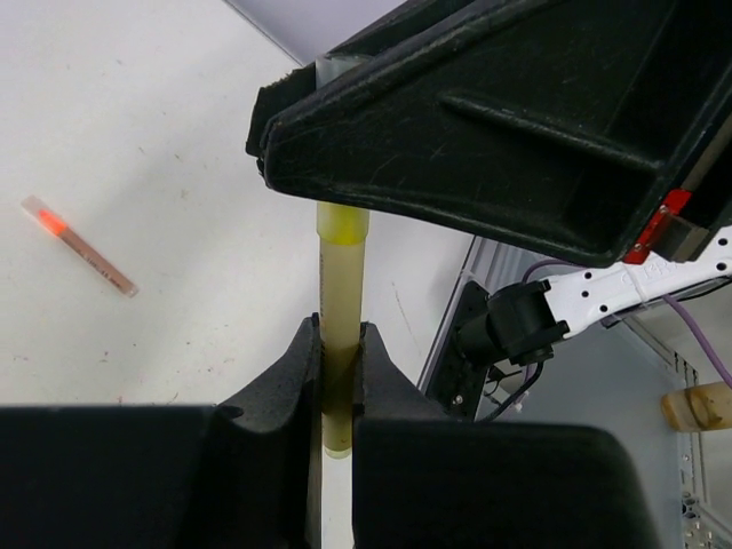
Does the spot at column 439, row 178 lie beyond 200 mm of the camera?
No.

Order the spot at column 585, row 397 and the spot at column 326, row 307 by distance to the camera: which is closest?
The spot at column 326, row 307.

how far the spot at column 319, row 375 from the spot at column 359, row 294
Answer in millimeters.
23 mm.

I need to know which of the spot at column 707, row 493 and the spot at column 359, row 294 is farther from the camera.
The spot at column 707, row 493.

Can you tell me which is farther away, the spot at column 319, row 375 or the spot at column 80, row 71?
The spot at column 80, row 71.

